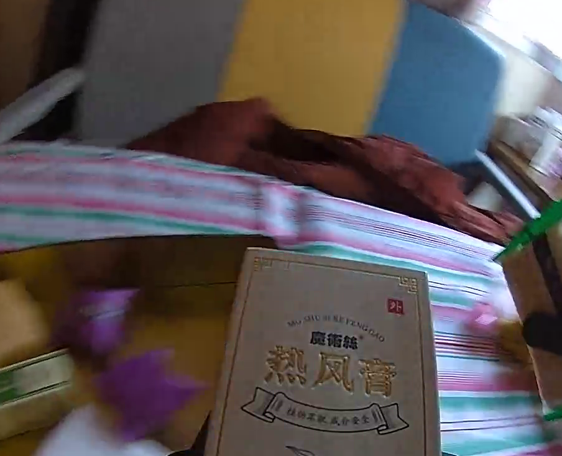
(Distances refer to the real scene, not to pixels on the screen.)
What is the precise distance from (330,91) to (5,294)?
34.63 inches

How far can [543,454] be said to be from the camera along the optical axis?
251 mm

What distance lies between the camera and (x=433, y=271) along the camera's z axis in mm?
441

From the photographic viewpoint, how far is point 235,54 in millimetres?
882

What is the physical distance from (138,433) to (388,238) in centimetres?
37.5

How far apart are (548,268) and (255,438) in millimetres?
175

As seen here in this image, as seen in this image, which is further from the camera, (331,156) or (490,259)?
(331,156)

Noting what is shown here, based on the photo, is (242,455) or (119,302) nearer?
(242,455)

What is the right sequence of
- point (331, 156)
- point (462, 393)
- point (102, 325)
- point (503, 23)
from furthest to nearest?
point (503, 23) > point (331, 156) > point (462, 393) > point (102, 325)

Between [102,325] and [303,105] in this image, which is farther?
[303,105]

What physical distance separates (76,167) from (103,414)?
344 millimetres

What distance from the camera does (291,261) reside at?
4.02 inches

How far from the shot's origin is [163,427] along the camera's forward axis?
0.686ft

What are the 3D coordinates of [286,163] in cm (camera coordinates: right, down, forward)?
(0.8, -9.9, 58.0)

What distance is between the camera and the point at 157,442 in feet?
0.638

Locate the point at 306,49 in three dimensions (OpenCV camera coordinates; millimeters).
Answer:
(55, -458, 892)

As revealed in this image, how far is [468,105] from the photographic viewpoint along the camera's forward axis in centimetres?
98.1

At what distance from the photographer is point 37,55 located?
2.784 feet

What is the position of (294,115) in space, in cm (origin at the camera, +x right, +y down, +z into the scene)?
(3.0, -29.3, 96.2)

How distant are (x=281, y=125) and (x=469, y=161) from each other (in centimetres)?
69.3

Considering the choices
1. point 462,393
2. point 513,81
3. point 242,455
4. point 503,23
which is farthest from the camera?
point 513,81

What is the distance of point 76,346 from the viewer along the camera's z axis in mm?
227

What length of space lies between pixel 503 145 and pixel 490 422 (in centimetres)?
132.0
